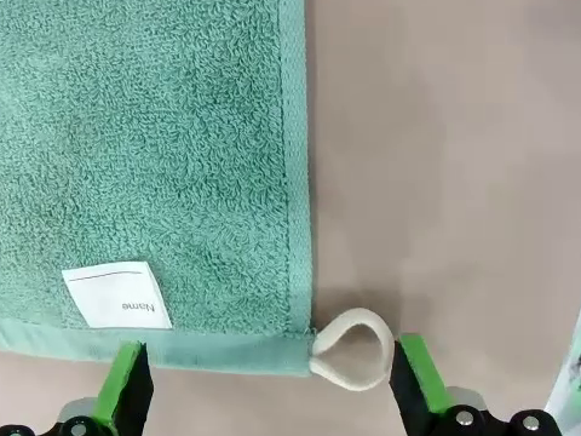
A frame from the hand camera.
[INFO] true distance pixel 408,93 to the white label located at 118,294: 12 centimetres.
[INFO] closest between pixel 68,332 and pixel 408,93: Pixel 408,93.
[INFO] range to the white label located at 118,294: 15 centimetres.
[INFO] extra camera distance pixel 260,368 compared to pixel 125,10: 4 centimetres.
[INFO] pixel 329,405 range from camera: 17 centimetres.
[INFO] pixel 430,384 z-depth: 11 centimetres.
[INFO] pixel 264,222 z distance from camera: 14 centimetres.
